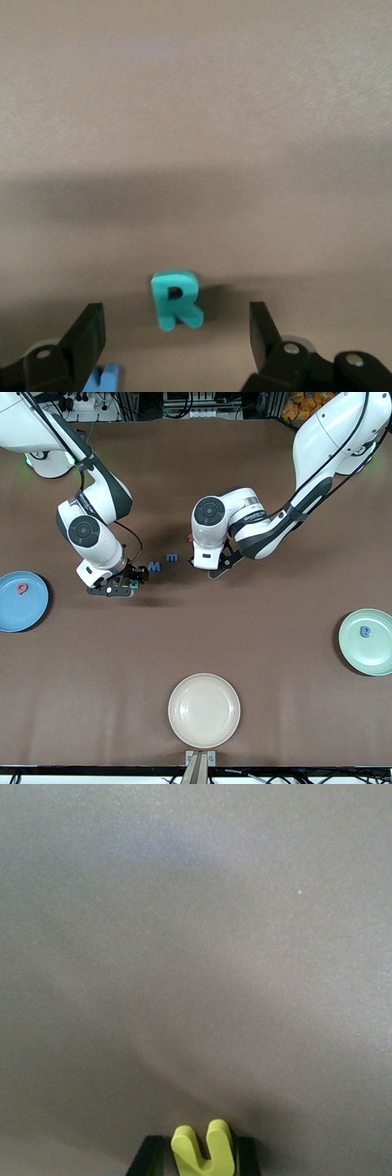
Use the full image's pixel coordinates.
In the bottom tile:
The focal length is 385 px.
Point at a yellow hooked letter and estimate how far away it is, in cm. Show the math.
Position in the image: (200, 1161)
Edge pixels: (178, 1170), (233, 1155)
Span in pixels = sqrt((233 - 178)^2 + (1170 - 1155)^2) = 57 px
Actual span ≈ 2.3 cm
Distance = focal length * actual span / span in pixels = 385 * 2.3 / 57 = 15.5 cm
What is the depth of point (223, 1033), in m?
0.15
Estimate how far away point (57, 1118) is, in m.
0.16
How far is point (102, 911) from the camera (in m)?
0.14
